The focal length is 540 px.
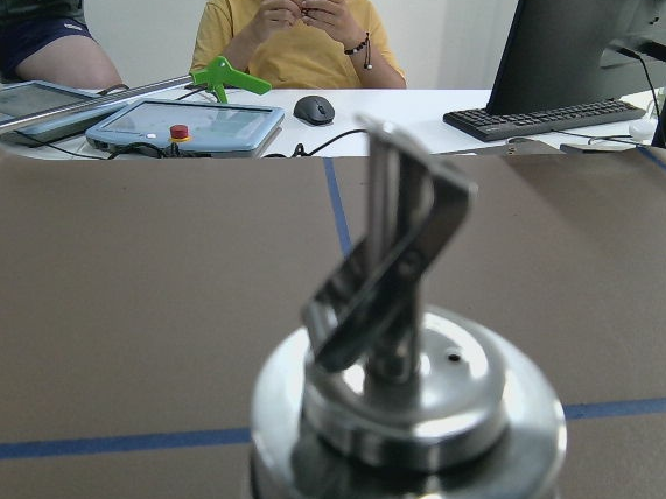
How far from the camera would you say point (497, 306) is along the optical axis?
1.318ft

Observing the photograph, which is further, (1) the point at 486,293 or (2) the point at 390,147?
(1) the point at 486,293

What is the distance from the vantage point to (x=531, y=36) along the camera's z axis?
2.078 feet

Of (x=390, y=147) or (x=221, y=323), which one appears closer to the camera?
(x=390, y=147)

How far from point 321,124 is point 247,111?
0.14 meters

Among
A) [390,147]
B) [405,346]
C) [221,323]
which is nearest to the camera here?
[390,147]

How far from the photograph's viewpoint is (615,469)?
0.28 metres

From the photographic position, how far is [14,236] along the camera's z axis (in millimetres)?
466

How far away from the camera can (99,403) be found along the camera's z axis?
0.31 metres

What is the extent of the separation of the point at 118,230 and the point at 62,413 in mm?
211

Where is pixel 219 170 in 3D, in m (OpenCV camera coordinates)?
(-0.126, -0.088, 0.602)

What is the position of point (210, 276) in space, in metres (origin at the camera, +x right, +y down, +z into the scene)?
(-0.096, 0.021, 0.422)

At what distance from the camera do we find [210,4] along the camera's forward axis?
1.43 meters

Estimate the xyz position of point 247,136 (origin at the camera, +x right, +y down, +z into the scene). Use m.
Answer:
(-0.144, -0.191, 0.913)

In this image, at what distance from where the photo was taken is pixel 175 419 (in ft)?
0.99

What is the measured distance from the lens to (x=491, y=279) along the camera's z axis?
43.2 centimetres

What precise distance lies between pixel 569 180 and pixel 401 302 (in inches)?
20.58

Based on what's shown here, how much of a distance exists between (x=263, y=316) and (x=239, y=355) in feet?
0.14

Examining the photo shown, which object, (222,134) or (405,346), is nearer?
(405,346)

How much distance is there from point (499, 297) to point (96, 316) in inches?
11.57

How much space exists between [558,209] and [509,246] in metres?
0.11

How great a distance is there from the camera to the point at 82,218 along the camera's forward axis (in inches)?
19.53

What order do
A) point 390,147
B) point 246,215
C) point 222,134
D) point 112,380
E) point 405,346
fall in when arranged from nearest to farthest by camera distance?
point 390,147
point 405,346
point 112,380
point 246,215
point 222,134
